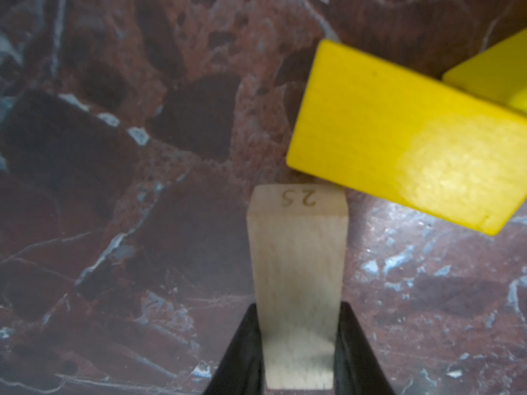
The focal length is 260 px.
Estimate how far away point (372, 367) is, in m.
0.065
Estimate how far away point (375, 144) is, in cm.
6.0
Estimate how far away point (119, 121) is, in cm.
7.9
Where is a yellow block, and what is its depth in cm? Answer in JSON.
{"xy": [394, 136], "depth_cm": 5.9}
